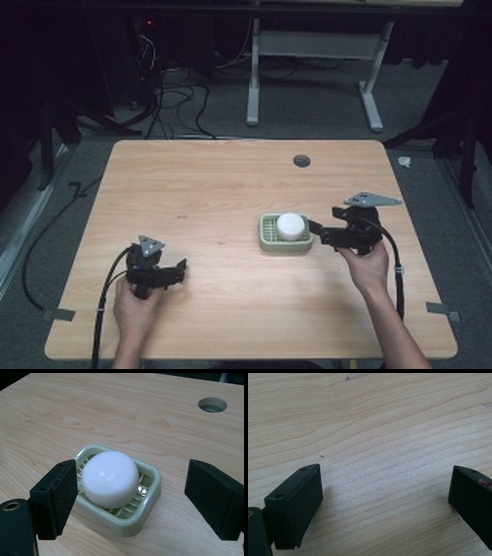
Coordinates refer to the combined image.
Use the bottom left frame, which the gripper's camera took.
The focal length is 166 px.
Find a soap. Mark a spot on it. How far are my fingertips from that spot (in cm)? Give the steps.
Where the fingertips would meet: pixel (131, 477), depth ≈ 11.2 cm
Soap: pixel (109, 478), depth ≈ 17.9 cm
Forward = object depth - fingertip depth = 17.9 - 11.2 = 6.7 cm
Right of the fingertips ≈ -1.8 cm
Down from the fingertips ≈ 0.6 cm
Straight-line distance = √(forward² + right² + down²) = √(6.7² + (-1.8)² + 0.6²) = 7.0 cm
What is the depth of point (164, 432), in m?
0.283
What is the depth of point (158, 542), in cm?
18.0
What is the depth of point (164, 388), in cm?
37.0
